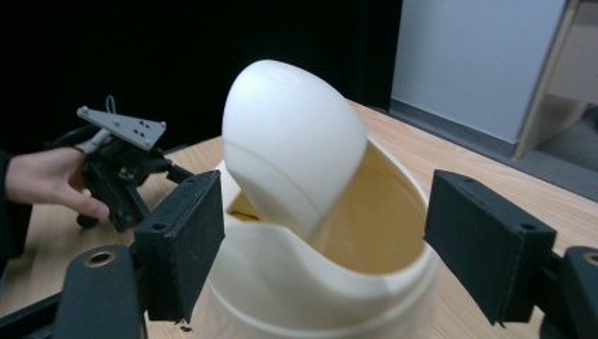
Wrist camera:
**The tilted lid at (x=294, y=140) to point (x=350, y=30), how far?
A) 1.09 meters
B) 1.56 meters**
B

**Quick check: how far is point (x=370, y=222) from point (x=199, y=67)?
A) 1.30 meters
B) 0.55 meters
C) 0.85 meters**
A

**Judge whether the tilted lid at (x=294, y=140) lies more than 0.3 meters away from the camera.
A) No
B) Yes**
A

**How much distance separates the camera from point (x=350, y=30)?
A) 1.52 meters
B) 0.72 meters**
A

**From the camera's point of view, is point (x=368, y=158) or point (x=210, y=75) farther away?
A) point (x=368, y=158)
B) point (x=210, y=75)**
B

